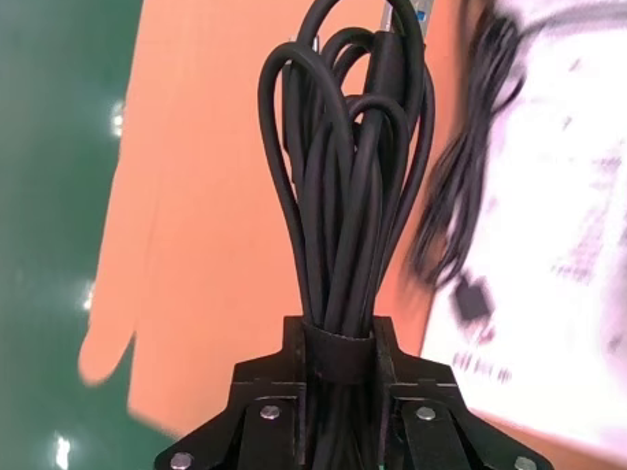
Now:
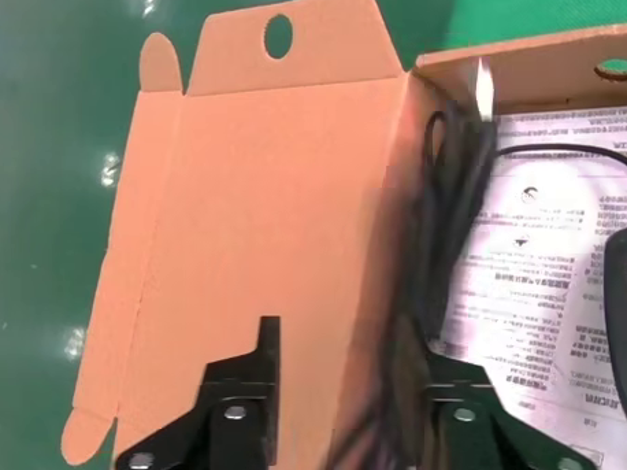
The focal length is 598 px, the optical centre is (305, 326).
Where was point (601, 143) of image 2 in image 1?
out of view
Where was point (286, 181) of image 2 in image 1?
hidden
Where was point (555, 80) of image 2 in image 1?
out of view
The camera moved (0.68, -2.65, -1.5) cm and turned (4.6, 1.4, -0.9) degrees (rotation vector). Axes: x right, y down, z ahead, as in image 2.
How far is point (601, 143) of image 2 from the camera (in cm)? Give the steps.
Same point in image 1: out of view, so can't triangulate
Depth by eye ≈ 25.5 cm
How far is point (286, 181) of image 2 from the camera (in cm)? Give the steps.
Same point in image 1: hidden, so can't triangulate
Depth by eye ≈ 34.9 cm
